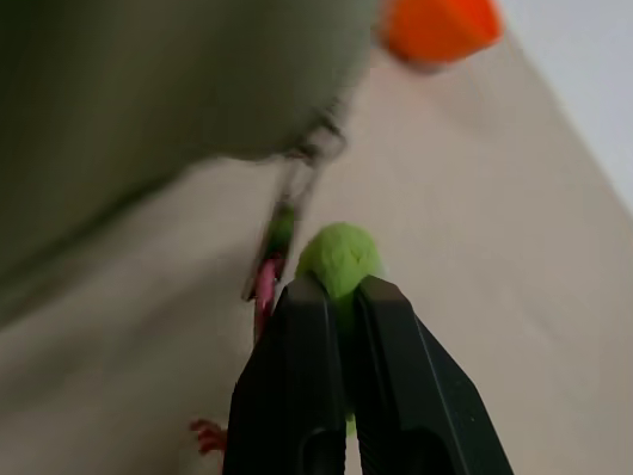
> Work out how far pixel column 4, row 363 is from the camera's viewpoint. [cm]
10.6 centimetres
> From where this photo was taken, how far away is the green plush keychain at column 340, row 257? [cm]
8.9 centimetres
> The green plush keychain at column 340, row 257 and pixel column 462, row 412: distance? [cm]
3.5 centimetres
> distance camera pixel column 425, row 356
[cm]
7.0 centimetres
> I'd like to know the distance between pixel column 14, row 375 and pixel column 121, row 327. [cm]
2.7 centimetres
